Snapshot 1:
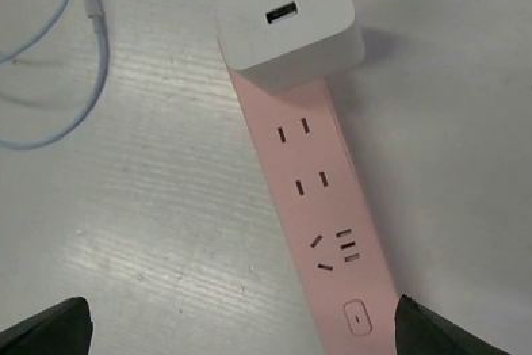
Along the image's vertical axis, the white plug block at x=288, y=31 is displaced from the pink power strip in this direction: up.
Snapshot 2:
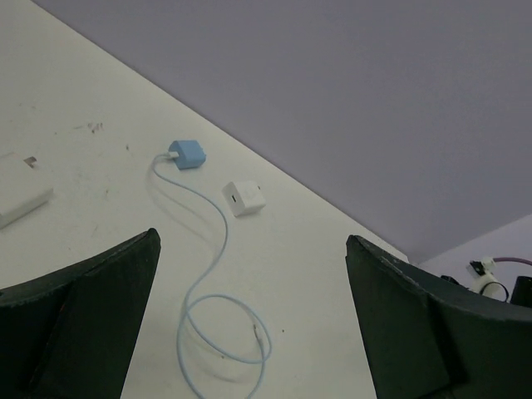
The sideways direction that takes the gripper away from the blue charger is right.
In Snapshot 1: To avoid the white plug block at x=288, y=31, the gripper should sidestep left.
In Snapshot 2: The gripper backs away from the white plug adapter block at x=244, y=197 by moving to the right.
